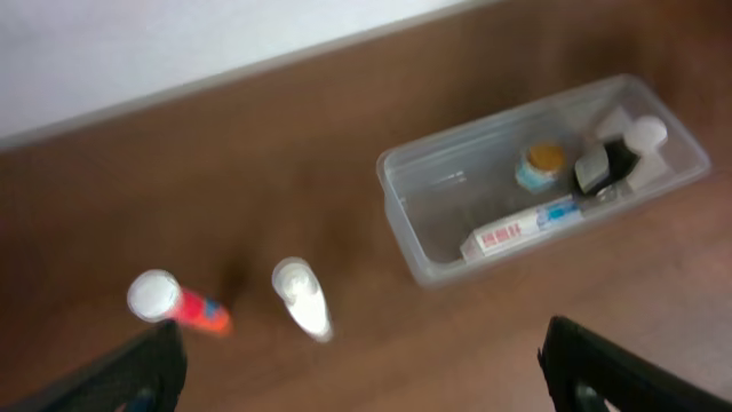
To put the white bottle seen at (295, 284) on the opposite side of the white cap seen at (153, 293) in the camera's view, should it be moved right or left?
Left
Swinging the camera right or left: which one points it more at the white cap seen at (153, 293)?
Left
